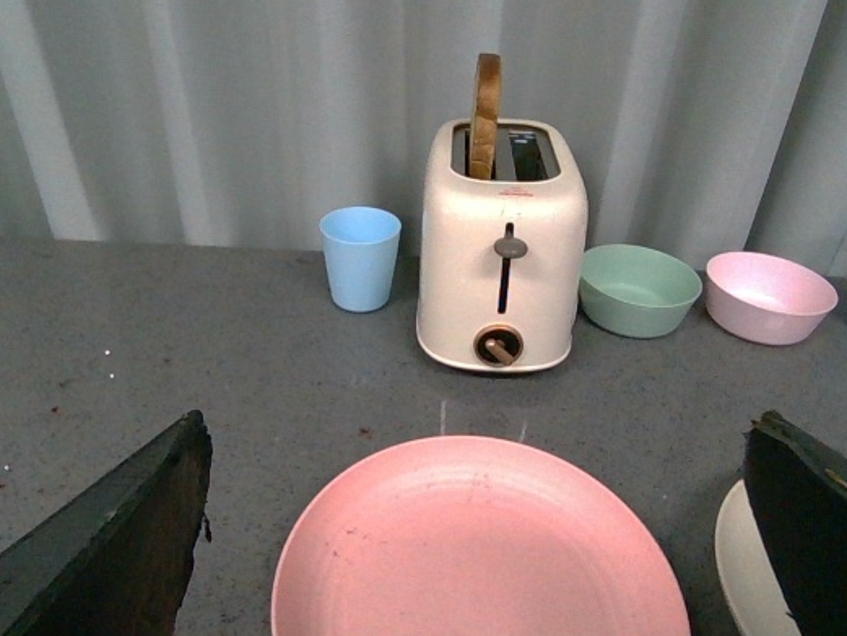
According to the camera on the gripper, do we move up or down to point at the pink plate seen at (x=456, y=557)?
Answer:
down
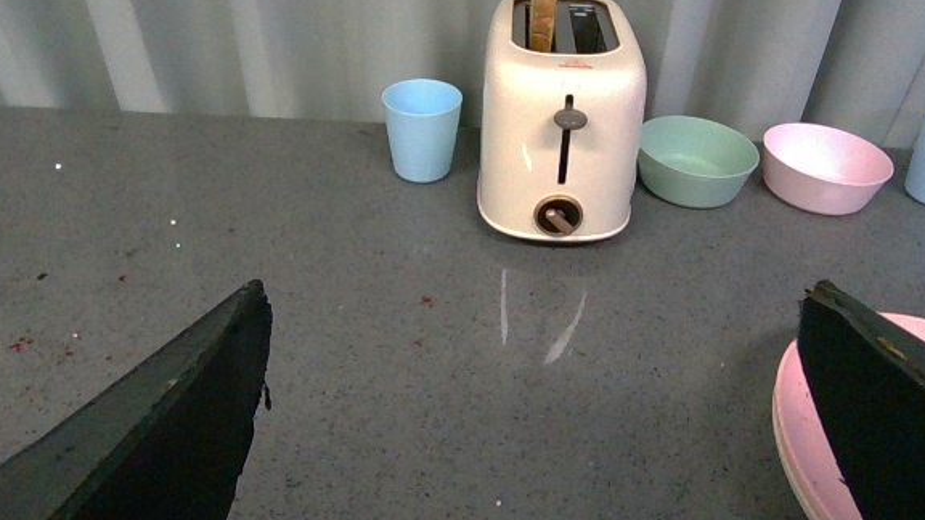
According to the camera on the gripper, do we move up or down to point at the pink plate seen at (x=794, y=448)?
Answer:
down
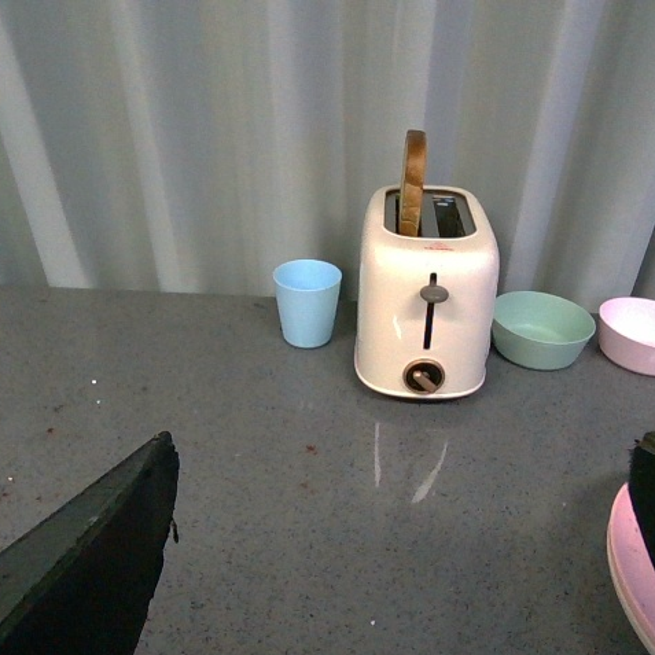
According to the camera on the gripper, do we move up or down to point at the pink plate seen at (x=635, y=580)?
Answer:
down
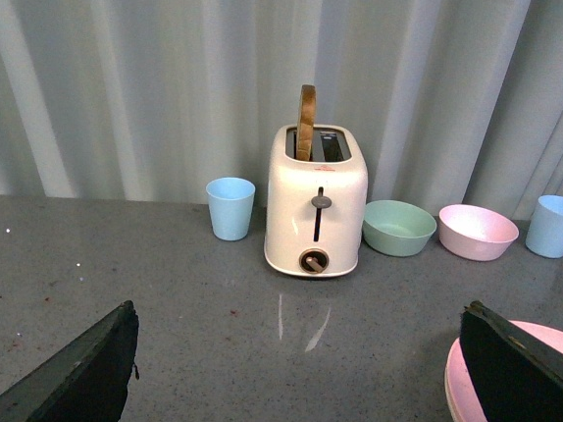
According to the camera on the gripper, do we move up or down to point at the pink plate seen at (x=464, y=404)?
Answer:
down
